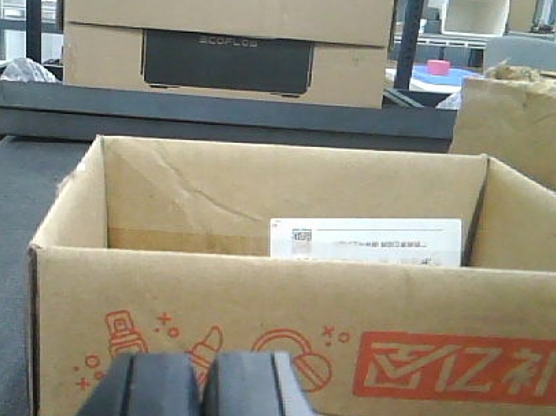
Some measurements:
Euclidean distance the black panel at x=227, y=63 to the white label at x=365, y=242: 66 centimetres
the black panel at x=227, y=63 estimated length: 24 centimetres
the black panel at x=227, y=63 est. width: 7 centimetres
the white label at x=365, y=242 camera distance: 36 centimetres
